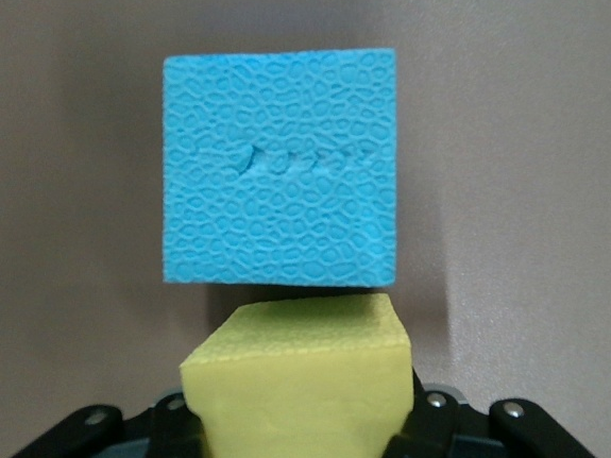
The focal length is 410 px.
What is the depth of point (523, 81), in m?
0.16
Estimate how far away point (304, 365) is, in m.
0.10
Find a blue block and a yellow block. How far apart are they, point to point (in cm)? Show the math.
Blue block: at (279, 149), depth ≈ 9.8 cm
Yellow block: at (301, 379), depth ≈ 10.0 cm
Difference in the image plane ≈ 5.6 cm
Depth difference = 10.0 - 9.8 = 0.2 cm
Straight-line distance = sqrt(difference in the image plane^2 + depth difference^2) = sqrt(5.6^2 + 0.2^2) = 5.6 cm
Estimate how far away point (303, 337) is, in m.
0.11
